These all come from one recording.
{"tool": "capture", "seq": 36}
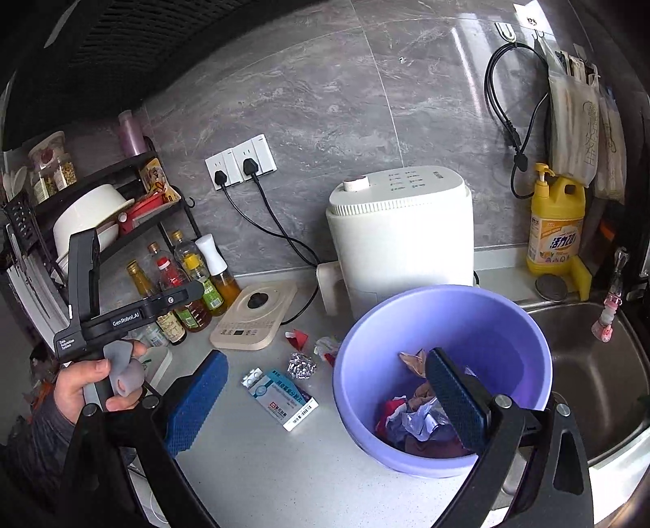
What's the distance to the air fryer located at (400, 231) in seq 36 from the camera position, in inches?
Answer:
10.7 inches
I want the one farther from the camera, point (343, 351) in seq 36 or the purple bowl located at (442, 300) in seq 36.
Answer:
The purple bowl located at (442, 300) in seq 36
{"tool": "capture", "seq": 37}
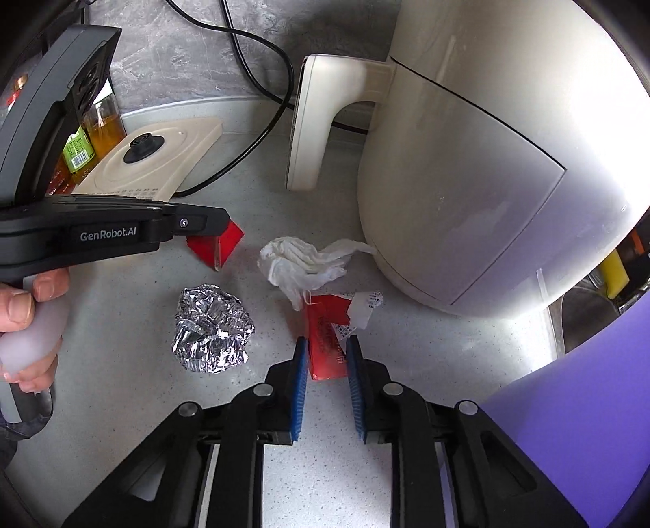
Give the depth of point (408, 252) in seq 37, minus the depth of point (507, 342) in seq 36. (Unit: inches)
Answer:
-2.4 inches
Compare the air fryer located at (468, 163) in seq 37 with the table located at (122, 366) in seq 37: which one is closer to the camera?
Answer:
The air fryer
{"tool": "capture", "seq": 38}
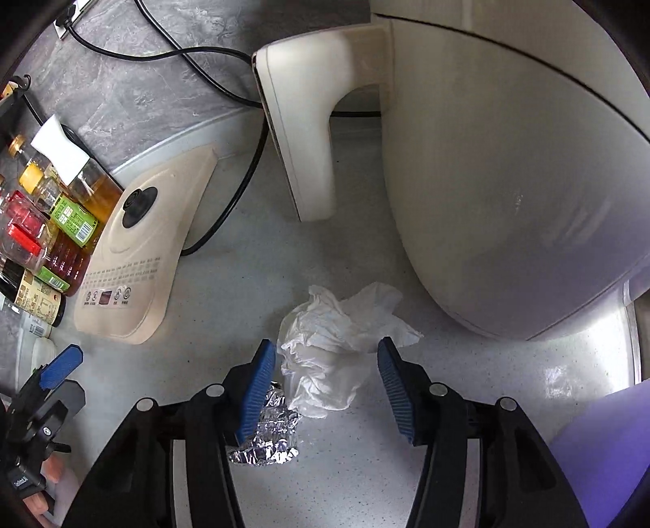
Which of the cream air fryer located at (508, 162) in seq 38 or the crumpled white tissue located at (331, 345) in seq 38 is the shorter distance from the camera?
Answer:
The cream air fryer
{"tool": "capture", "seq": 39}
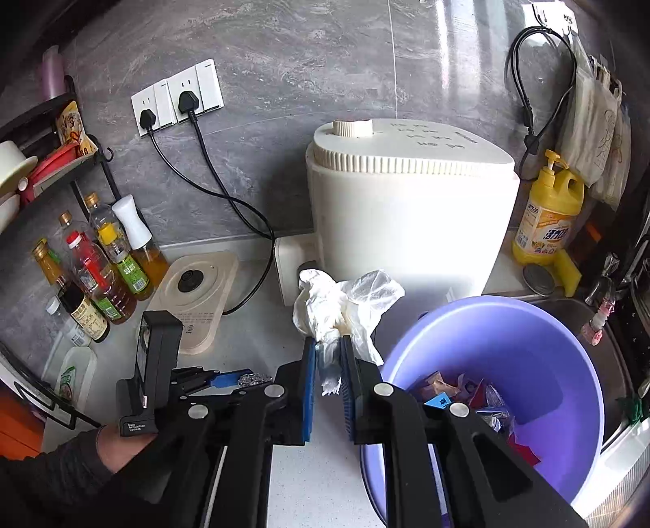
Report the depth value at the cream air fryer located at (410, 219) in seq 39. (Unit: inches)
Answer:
6.6 inches
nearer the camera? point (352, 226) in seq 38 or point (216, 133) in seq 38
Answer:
Point (352, 226) in seq 38
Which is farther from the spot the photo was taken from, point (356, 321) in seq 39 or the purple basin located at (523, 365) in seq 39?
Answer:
The purple basin located at (523, 365) in seq 39
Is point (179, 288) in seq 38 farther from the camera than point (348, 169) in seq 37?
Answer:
No
